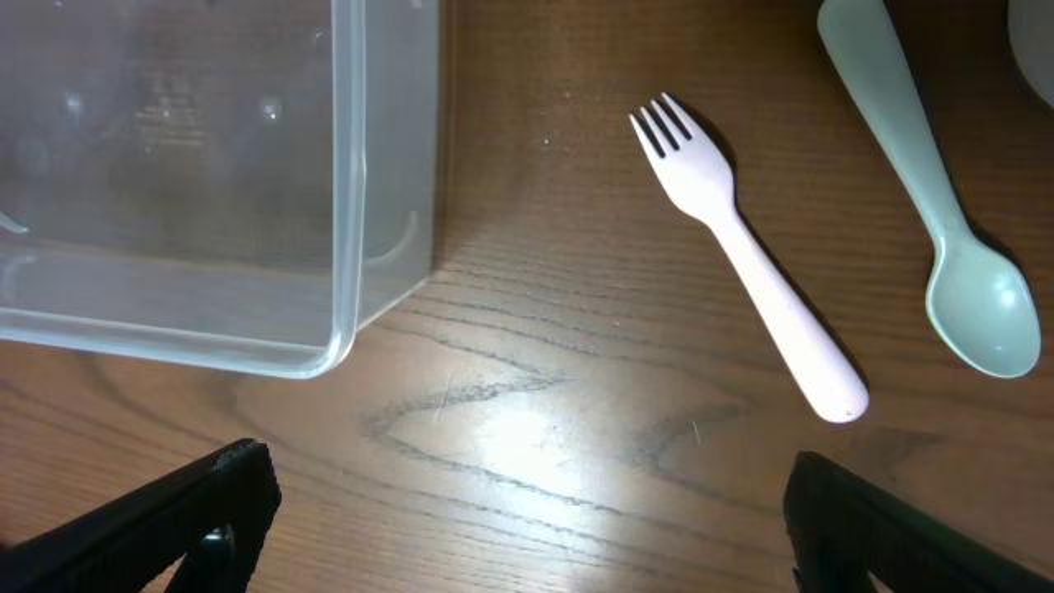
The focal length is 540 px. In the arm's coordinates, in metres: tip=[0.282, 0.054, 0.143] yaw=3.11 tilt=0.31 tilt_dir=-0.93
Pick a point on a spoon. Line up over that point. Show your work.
Spoon: at (979, 298)
Going straight down, the gripper lands at: (591, 308)
Offset right in the picture ≈ 0.149 m
Offset up in the picture ≈ 0.013 m
Picture right, in the arm's axes = (cos(yaw), sin(yaw)) = (cos(3.11), sin(3.11)) = (-1.000, 0.032)
Picture up, in the arm's axes = (-sin(yaw), cos(yaw)) = (-0.032, -1.000)
Move = offset right × picture right + offset up × picture up = 0.149 × (-1.000, 0.032) + 0.013 × (-0.032, -1.000) = (-0.149, -0.008) m
New position = tip + move = (0.282, 0.054) + (-0.149, -0.008) = (0.133, 0.046) m
Distance to move = √((-0.149)² + (-0.008)²) = 0.149 m
Lined up to begin with (within 0.02 m)? 0.149 ≥ 0.02, so no
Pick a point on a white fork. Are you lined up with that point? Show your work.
White fork: at (689, 165)
Going straight down, the gripper lands at: (591, 308)
Offset right in the picture ≈ 0.039 m
Offset up in the picture ≈ 0.063 m
Picture right, in the arm's axes = (cos(yaw), sin(yaw)) = (cos(3.11), sin(3.11)) = (-1.000, 0.032)
Picture up, in the arm's axes = (-sin(yaw), cos(yaw)) = (-0.032, -1.000)
Move = offset right × picture right + offset up × picture up = 0.039 × (-1.000, 0.032) + 0.063 × (-0.032, -1.000) = (-0.041, -0.062) m
New position = tip + move = (0.282, 0.054) + (-0.041, -0.062) = (0.241, -0.008) m
Distance to move = √((-0.041)² + (-0.062)²) = 0.074 m
Lined up (within 0.02 m)? 0.074 ≥ 0.02, so no
